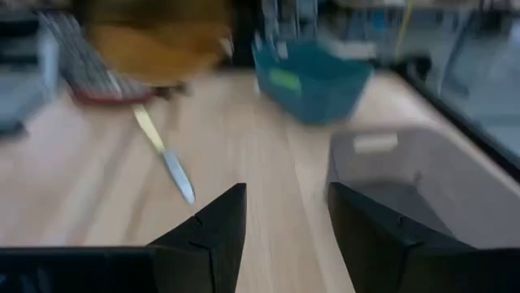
Q: how far ahead of the gripper tips is the grey bin seen at [403, 166] along its axis
Reply in plain English.
A: Something like 209 mm.
Q: the cream-handled knife less than 730 mm from the end effector fingertips
A: yes
Q: Do I correct left or right to get aligned with the grey bin seen at [403, 166]? Reply in plain English.
A: Right, as far as I can tell.
